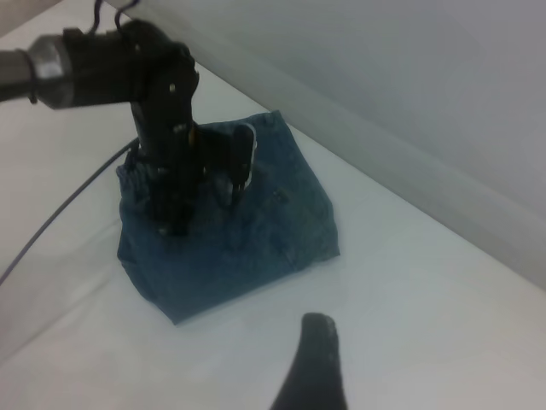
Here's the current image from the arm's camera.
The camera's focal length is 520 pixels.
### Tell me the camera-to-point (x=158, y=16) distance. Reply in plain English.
Estimated at 94.3 cm.

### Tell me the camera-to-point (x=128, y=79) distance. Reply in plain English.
Estimated at 42.7 cm.

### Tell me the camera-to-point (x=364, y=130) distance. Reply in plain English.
Estimated at 79.1 cm.

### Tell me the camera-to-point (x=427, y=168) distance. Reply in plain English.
Estimated at 76.3 cm.

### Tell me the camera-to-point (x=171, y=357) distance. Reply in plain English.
Estimated at 61.1 cm.

